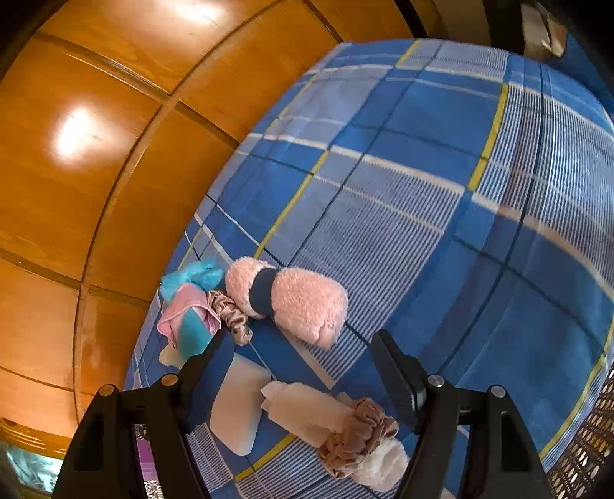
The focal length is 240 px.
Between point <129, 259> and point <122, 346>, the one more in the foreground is point <129, 259>.
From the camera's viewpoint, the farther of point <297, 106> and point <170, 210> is point <170, 210>.
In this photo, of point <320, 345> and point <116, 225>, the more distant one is point <116, 225>.
